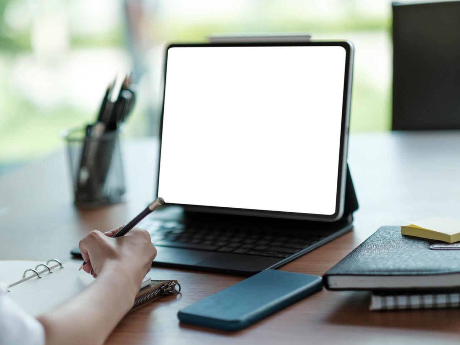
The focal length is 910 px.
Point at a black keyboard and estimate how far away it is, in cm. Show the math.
Location: (229, 238)
Endpoints: (138, 225), (325, 237)
Span in pixels = √((325 − 138)² + (237 − 225)²) = 187 px
Real span ≈ 24.0 cm
Distance from the camera = focal length × real span / span in pixels = 910 × 24.0 / 187 = 116.8 cm
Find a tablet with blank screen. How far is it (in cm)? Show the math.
Location: (257, 129)
Endpoints: (161, 134), (347, 122)
Span in pixels = √((347 − 161)² + (134 − 122)²) = 186 px
Real span ≈ 24.4 cm
Distance from the camera = focal length × real span / span in pixels = 910 × 24.4 / 186 = 119.4 cm
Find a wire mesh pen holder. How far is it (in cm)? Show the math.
Location: (94, 167)
Endpoints: (83, 128), (104, 204)
Span in pixels = √((104 − 83)² + (204 − 128)²) = 79 px
Real span ≈ 12.4 cm
Distance from the camera = focal length × real span / span in pixels = 910 × 12.4 / 79 = 142.8 cm
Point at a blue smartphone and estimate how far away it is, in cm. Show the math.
Location: (250, 299)
Endpoints: (181, 321), (320, 278)
Span in pixels = √((320 − 181)² + (321 − 278)²) = 145 px
Real span ≈ 15.4 cm
Distance from the camera = focal length × real span / span in pixels = 910 × 15.4 / 145 = 96.6 cm
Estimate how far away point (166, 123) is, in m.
1.253
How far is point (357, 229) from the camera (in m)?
1.174
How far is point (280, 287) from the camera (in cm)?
97.5
